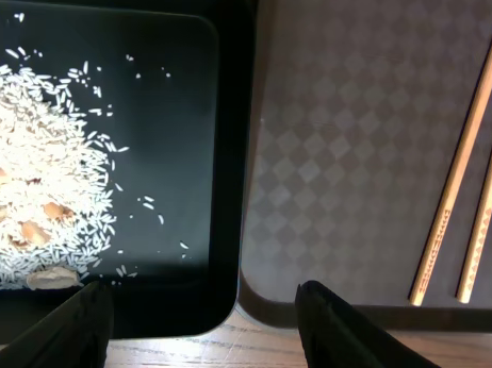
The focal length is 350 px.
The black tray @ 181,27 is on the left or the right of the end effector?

left

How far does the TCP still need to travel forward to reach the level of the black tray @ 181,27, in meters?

0.142

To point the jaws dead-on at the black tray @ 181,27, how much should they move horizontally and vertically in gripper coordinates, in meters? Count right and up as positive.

-0.011, 0.062

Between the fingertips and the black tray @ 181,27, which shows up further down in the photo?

the fingertips

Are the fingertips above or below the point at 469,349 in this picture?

above

